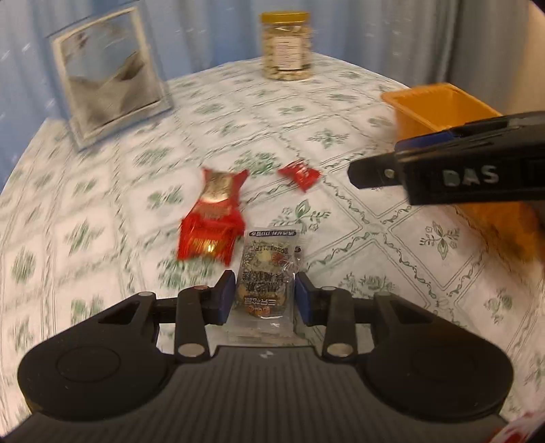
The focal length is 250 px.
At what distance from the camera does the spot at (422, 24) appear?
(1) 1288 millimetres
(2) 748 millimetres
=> (2) 748 millimetres
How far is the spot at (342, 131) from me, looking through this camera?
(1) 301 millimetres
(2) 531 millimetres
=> (1) 301 millimetres
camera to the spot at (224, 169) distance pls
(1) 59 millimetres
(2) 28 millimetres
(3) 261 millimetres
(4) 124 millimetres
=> (3) 261 millimetres
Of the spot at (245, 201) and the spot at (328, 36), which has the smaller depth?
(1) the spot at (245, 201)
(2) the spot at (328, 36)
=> (1) the spot at (245, 201)
